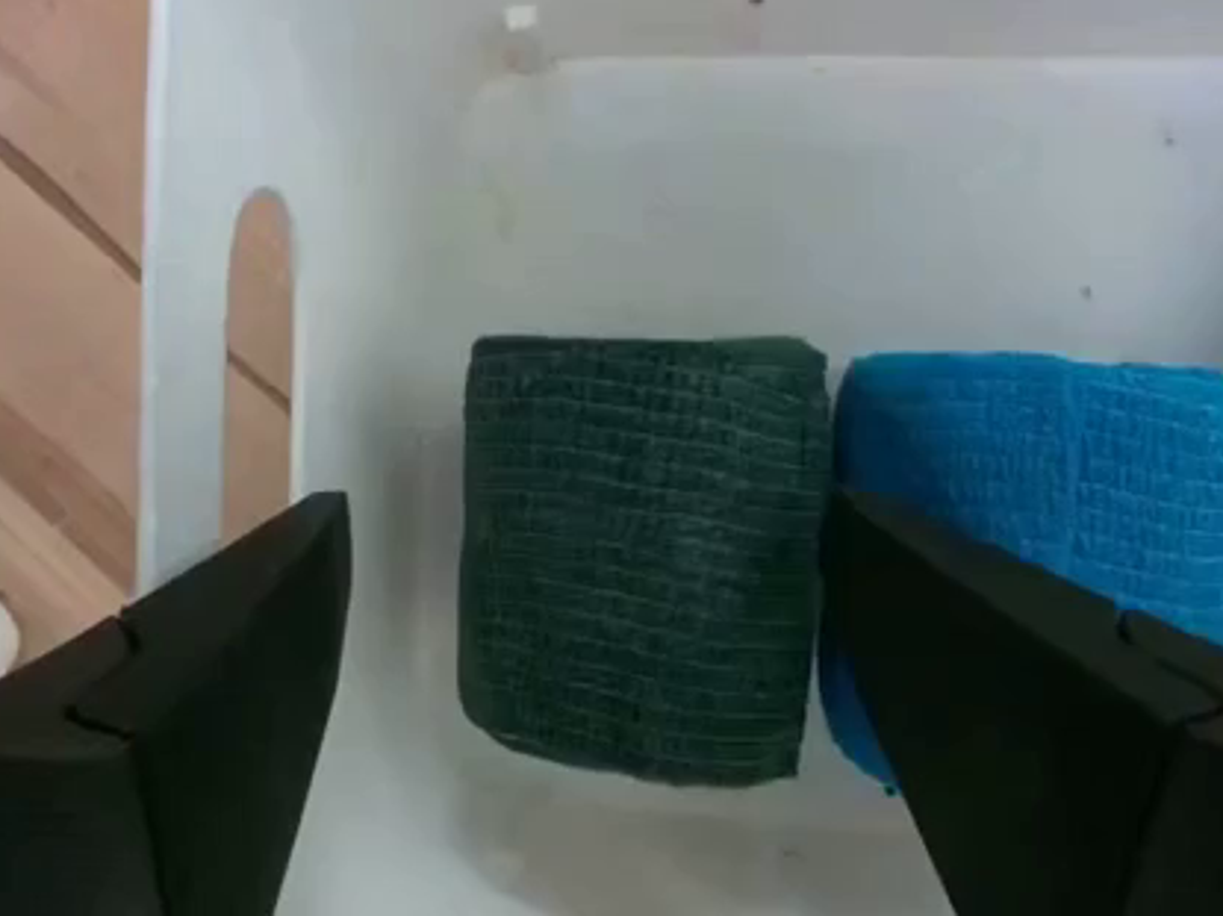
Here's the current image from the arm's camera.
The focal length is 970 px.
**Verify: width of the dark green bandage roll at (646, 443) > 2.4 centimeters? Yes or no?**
yes

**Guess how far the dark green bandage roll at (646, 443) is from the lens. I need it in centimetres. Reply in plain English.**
The camera is 11.1 centimeters from the dark green bandage roll at (646, 443).

